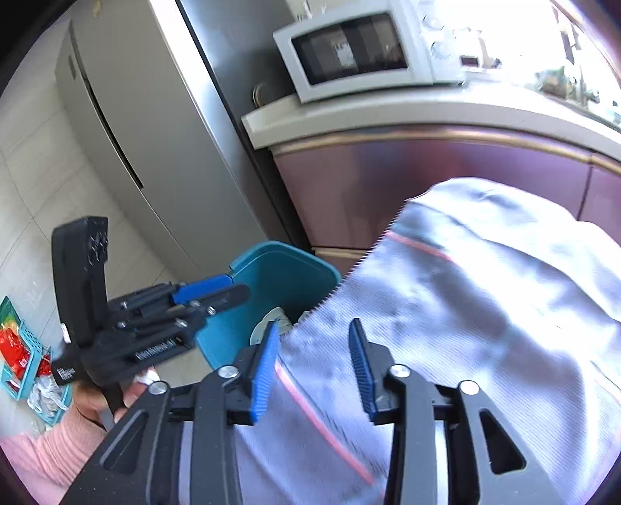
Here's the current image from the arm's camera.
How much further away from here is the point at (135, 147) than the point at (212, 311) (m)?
0.352 m

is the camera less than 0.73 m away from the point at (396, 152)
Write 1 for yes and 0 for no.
1

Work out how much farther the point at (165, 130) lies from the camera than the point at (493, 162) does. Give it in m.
0.128 m

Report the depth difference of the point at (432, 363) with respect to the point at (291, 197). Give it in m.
-0.472 m

